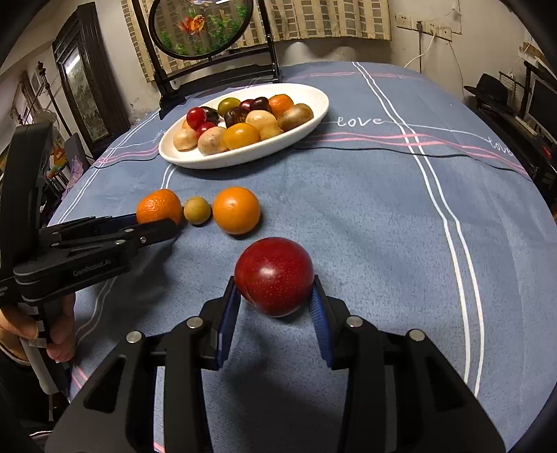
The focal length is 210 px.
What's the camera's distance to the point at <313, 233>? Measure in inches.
6.3

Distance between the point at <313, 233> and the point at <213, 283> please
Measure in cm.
8.3

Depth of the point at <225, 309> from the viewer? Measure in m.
0.085

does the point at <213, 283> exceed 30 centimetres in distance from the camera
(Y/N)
N.

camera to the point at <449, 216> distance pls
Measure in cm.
13.8

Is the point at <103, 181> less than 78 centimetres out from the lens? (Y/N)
Y.

